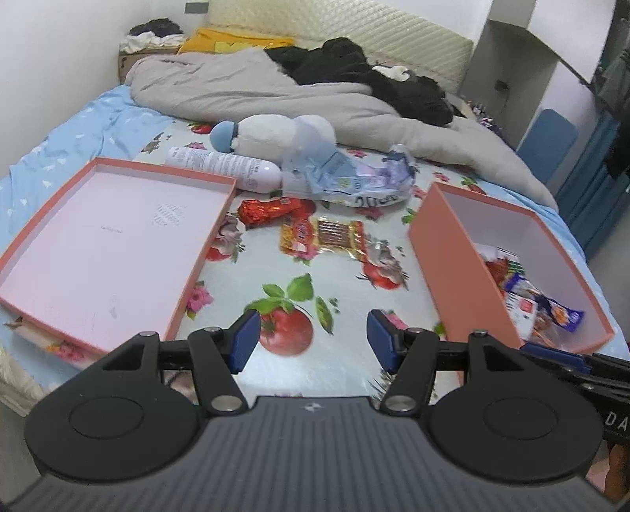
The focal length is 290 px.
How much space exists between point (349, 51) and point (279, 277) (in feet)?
3.546

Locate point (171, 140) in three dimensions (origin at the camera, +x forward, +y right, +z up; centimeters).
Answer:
(60.1, -33.7, 25.3)

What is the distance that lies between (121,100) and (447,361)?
1.093 m

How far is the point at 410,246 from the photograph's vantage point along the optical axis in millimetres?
524

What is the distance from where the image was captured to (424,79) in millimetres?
1496

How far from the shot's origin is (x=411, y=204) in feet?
2.057

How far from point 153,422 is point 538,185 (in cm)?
123.2

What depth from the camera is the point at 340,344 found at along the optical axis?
348 millimetres

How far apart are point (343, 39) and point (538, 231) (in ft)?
3.851

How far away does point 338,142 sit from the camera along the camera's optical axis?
28.98 inches

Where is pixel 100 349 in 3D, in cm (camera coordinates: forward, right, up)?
(22.8, -21.9, -10.4)

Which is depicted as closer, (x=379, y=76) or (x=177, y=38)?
(x=379, y=76)

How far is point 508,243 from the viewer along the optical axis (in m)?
0.583

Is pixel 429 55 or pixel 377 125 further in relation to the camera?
pixel 429 55

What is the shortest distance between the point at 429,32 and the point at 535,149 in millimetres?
1085

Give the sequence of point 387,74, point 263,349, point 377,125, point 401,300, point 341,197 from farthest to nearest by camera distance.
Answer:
point 387,74
point 377,125
point 341,197
point 401,300
point 263,349

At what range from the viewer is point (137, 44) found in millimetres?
1229

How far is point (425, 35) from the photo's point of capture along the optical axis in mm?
1531

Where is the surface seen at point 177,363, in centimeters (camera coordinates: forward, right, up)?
(8.5, -4.5, -3.8)

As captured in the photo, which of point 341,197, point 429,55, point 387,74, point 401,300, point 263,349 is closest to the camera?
point 263,349

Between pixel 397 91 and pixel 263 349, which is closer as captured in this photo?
pixel 263 349

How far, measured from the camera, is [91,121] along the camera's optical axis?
24.12 inches

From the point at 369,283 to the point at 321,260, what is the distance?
0.261 feet
